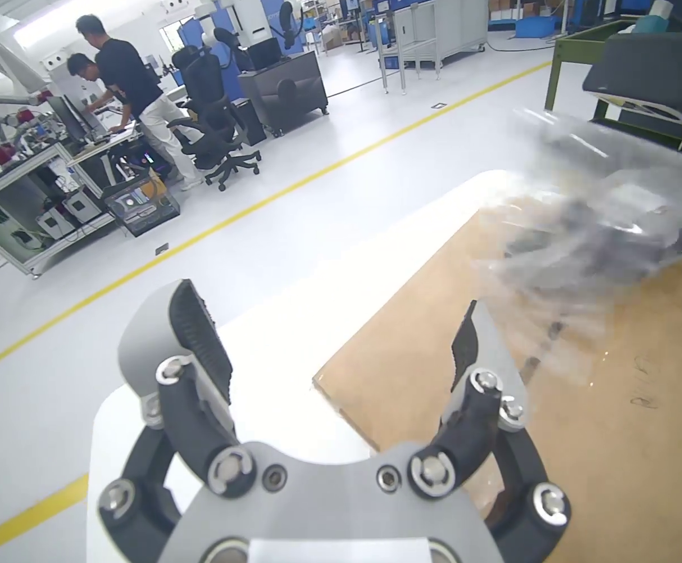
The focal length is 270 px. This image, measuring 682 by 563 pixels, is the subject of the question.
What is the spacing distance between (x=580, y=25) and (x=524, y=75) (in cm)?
160.7

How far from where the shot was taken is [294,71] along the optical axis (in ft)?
9.89

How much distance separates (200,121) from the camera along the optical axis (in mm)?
2253

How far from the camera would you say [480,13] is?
3.51 metres

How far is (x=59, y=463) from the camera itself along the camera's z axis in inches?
41.75

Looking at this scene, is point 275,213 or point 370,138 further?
point 370,138

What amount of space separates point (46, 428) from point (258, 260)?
4.719 ft

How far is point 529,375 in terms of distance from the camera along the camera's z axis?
0.18 meters

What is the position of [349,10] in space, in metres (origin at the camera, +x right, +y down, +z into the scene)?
(0.158, -5.175, 4.970)

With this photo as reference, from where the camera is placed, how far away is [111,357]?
144.8 centimetres

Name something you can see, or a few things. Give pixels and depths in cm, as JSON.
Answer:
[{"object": "box", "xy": [604, 439], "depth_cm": 14.6}]

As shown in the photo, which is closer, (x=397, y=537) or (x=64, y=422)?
(x=397, y=537)

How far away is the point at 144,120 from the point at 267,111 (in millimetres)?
1388

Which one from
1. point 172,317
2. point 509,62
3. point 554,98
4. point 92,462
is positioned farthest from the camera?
point 509,62

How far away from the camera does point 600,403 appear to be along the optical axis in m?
0.16

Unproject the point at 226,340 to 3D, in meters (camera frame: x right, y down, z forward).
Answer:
(-0.217, 0.111, 0.497)

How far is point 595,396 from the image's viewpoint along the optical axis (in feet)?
0.53

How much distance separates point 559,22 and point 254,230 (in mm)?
4981
